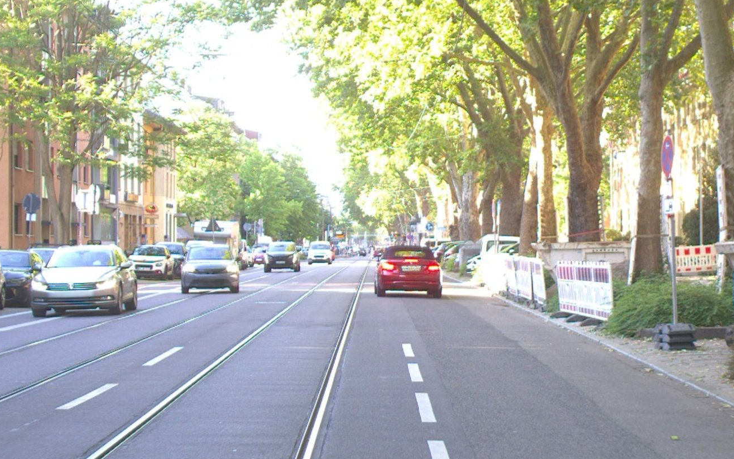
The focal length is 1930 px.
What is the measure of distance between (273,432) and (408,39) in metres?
46.2

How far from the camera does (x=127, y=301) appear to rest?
1580 inches

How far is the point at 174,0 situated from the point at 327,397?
62366 mm

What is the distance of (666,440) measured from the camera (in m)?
14.9

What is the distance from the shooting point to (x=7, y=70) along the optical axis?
73343 mm

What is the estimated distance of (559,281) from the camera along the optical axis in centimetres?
4240

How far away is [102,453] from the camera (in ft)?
44.5

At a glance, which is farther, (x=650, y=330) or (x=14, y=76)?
(x=14, y=76)

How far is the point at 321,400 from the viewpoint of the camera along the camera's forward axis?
17.8m

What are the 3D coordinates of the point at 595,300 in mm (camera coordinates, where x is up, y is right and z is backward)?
(-1337, 4357, -36619)

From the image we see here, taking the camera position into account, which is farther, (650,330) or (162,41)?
(162,41)

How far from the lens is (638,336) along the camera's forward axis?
29.6 m

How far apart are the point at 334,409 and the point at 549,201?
190 feet

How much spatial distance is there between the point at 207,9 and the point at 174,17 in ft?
6.64

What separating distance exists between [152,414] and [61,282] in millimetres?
23778

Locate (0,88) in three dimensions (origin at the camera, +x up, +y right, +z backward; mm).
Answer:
(5152, -13440, -70979)

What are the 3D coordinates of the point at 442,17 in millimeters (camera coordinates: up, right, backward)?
(6607, 2374, -60401)

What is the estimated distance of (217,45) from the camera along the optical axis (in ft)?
260

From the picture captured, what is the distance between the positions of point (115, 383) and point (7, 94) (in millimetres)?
53621

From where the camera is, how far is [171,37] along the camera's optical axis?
76.4 m
